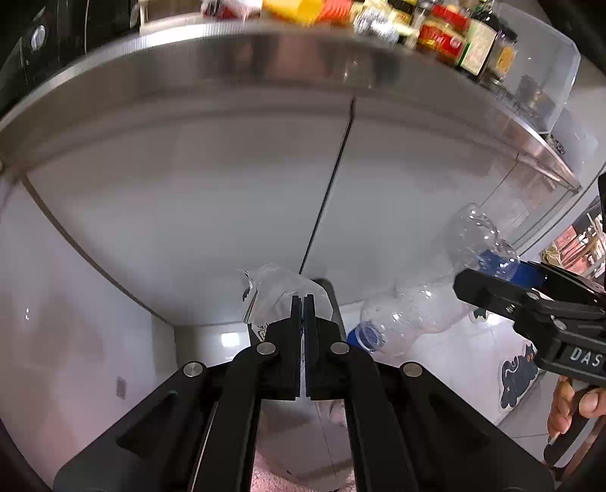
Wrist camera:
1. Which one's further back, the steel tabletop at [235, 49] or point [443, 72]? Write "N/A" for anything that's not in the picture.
point [443, 72]
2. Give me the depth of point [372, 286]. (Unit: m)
about 0.678 meters
